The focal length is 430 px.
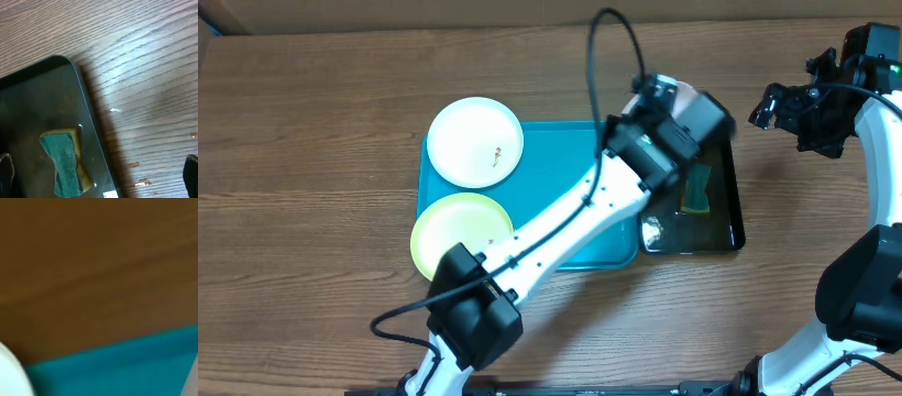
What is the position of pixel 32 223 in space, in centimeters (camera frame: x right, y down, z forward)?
(-6.5, -7.2, 45.7)

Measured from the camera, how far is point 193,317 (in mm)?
330

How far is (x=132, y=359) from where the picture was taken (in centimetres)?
33.3

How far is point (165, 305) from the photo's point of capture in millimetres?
347

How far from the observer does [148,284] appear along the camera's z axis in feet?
1.191

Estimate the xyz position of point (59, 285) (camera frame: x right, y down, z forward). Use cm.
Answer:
(-3.4, -0.9, 40.8)

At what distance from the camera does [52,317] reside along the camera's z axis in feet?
1.305

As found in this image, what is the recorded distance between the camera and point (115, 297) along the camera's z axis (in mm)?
374

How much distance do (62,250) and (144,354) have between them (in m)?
0.147

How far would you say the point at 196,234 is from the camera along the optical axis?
36.0cm

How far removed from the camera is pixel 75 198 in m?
0.442

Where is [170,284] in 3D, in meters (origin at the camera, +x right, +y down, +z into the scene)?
(0.060, -0.010, 0.353)

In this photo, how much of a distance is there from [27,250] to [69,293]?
0.253ft

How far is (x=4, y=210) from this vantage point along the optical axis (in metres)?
0.485
